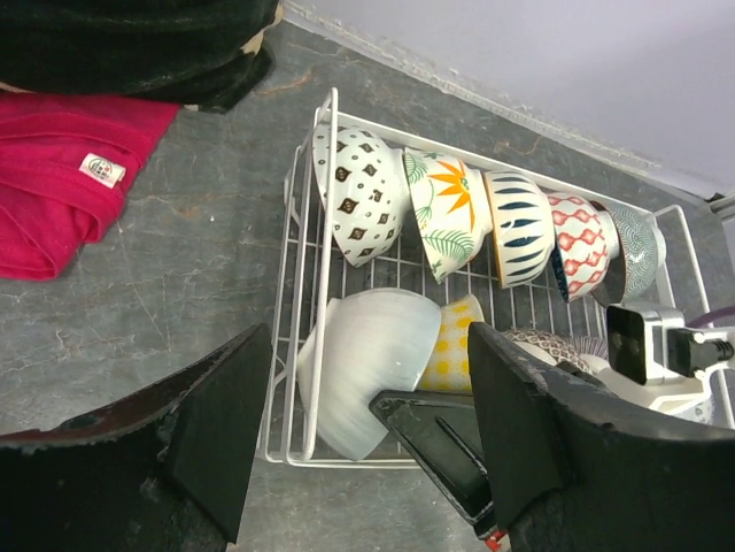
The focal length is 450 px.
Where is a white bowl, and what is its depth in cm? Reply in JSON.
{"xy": [381, 332], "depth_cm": 26.4}
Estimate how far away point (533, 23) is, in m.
0.49
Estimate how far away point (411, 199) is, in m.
0.34
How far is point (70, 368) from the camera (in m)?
0.32
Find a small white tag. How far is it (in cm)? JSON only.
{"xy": [108, 173], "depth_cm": 34.2}
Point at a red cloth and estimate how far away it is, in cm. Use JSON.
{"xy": [57, 209], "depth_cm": 32.7}
